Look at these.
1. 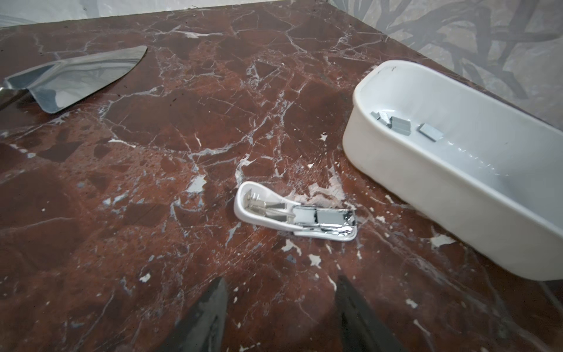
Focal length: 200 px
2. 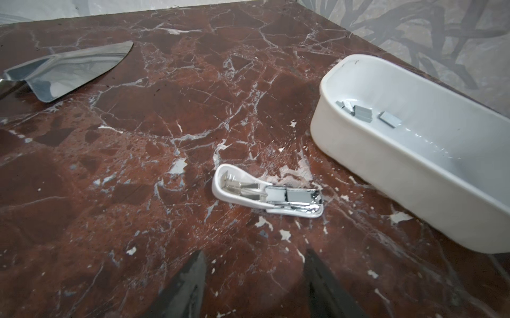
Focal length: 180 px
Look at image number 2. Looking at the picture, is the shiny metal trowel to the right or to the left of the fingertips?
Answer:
left
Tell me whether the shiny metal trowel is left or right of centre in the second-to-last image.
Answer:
left
